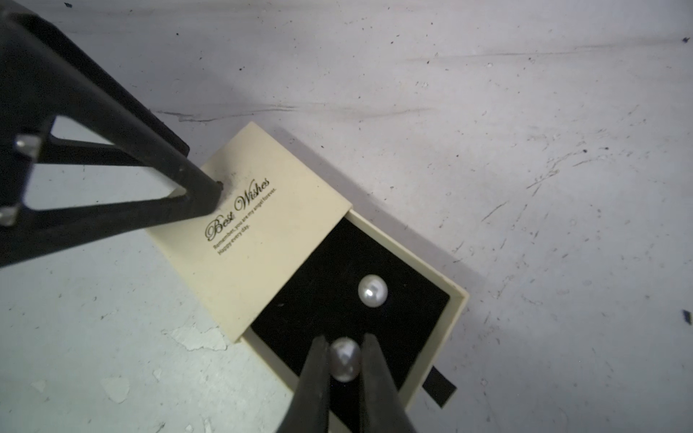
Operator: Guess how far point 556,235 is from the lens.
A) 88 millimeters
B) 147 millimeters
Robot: B)
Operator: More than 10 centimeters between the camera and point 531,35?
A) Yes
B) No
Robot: A)
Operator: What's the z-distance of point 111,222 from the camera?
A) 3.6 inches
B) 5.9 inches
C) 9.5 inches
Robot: A)
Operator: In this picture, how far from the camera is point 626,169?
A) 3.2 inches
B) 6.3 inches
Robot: B)
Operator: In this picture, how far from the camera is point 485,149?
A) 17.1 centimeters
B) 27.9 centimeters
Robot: A)
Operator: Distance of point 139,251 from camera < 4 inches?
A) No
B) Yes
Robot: A)
